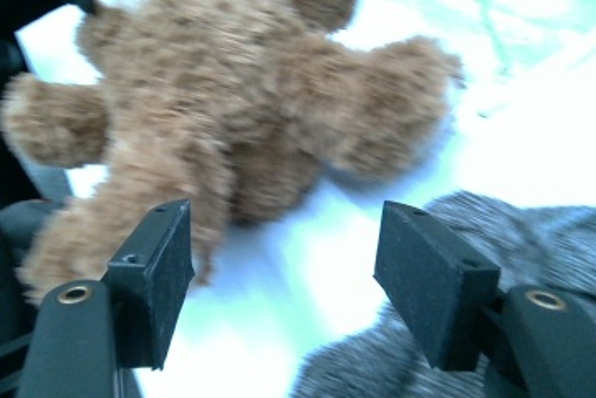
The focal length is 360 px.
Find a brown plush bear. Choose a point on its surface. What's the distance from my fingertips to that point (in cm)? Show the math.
Where the fingertips would meet: at (278, 220), depth ~ 11.2 cm
Brown plush bear: at (234, 100), depth ~ 18.1 cm
Ahead = object depth - fingertip depth = 18.1 - 11.2 = 6.9 cm
Right of the fingertips ~ -1.7 cm
Down from the fingertips ~ -5.6 cm
Total distance = sqrt(ahead**2 + right**2 + down**2) = sqrt(6.9**2 + (-1.7)**2 + (-5.6)**2) = 9.0 cm
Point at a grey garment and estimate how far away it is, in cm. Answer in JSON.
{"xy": [540, 241], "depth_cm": 17.5}
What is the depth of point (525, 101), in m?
0.239
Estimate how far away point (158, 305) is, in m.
0.073
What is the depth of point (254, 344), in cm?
19.0
